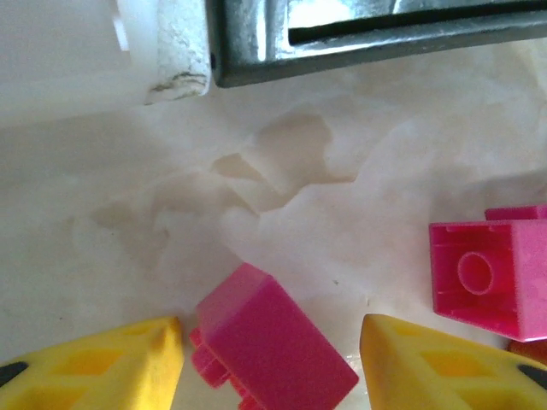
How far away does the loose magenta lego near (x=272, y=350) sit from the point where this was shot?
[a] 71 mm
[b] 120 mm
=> a
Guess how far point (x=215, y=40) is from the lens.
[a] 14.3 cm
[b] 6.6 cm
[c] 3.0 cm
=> b
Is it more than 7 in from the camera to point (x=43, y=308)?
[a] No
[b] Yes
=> a
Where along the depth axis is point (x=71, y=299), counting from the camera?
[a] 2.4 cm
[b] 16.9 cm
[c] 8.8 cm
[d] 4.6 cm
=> c
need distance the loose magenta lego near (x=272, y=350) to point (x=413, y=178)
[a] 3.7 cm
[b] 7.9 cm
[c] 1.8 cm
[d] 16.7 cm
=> b
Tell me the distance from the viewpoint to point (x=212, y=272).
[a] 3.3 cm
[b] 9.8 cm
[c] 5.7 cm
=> b
